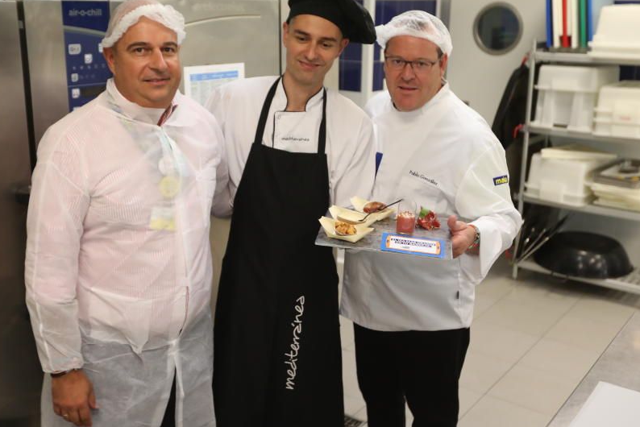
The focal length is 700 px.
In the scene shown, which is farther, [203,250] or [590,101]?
[590,101]

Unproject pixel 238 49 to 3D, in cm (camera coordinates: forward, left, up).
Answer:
(246, 29, 58)

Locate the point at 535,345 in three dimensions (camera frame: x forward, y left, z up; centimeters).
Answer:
(354, -108, -66)

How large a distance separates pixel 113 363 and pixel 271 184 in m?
0.57

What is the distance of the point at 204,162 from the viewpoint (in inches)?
66.7

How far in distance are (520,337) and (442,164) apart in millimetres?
1960

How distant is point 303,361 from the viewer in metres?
1.87

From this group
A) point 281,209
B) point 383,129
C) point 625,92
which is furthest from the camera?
point 625,92

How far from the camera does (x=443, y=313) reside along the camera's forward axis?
201 cm

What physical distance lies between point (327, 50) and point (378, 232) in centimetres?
47

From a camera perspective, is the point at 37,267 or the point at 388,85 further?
the point at 388,85

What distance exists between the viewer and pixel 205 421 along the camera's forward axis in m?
1.80

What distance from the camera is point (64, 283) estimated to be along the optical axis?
1.48 metres

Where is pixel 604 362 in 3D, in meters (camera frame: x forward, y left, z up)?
(1.49, -0.60, -0.31)

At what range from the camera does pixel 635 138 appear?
3.77 meters

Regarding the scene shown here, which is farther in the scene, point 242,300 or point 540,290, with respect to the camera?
point 540,290

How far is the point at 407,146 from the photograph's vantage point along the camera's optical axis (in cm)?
202

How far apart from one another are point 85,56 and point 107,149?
1.72ft

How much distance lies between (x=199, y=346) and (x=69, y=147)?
59 centimetres

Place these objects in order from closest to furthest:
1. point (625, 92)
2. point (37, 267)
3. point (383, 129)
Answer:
point (37, 267) < point (383, 129) < point (625, 92)

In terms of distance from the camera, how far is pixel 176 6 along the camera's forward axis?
2208 millimetres

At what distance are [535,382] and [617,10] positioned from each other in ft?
6.55

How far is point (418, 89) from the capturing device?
198 cm
